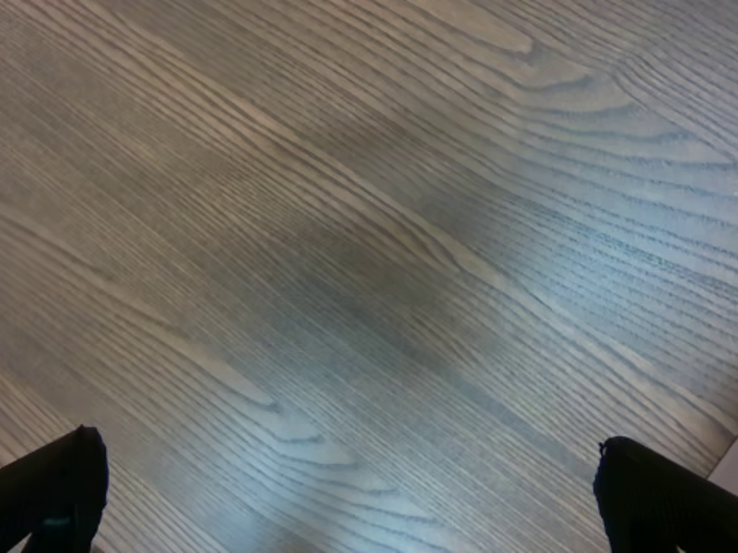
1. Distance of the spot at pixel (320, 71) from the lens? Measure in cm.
Close to 32.2 cm.
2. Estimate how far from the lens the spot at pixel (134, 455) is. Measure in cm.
Roughly 37.6 cm from the viewpoint.
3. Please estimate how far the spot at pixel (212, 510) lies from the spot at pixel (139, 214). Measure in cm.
22.6 cm or so.
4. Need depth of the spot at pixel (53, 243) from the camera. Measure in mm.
About 372 mm.
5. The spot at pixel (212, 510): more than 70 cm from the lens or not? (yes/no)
No.
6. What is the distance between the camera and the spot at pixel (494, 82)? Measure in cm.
I'd say 30.3 cm.
